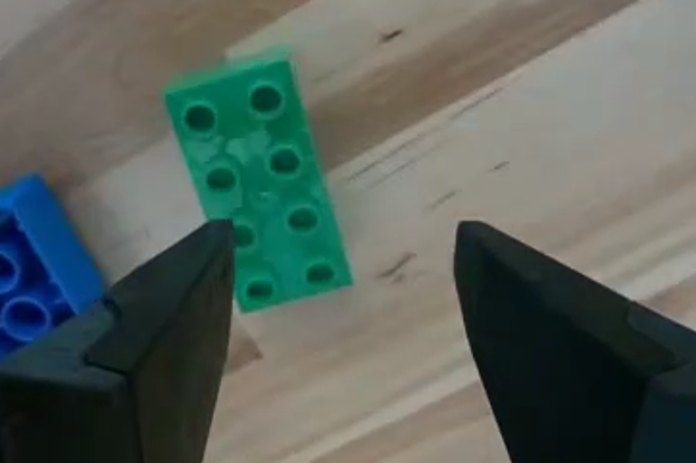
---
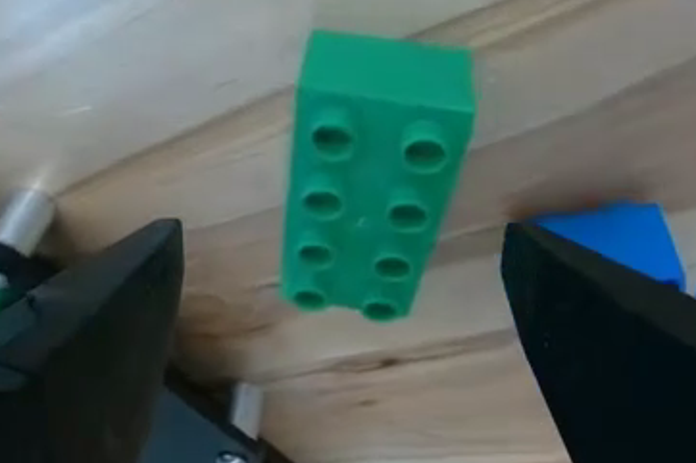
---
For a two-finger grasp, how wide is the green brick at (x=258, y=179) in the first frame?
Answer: approx. 3.0cm
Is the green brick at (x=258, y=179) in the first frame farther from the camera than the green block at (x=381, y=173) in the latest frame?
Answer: yes
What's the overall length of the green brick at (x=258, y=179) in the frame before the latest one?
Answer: approx. 6.2cm
